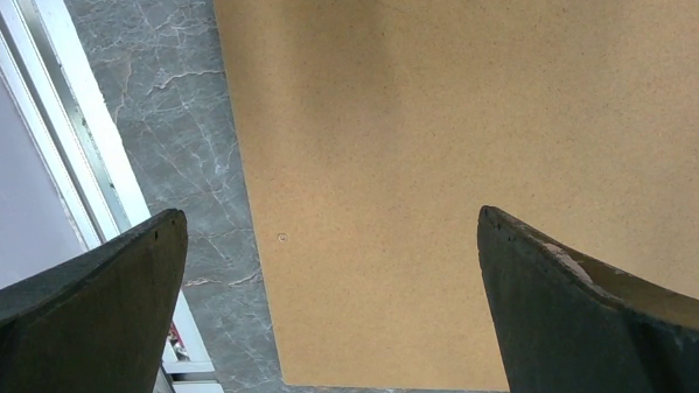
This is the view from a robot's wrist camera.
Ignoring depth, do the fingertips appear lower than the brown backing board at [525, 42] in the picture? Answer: Yes.
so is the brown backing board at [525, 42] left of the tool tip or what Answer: No
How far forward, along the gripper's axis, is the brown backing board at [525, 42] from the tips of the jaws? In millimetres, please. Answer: It's 66 millimetres.
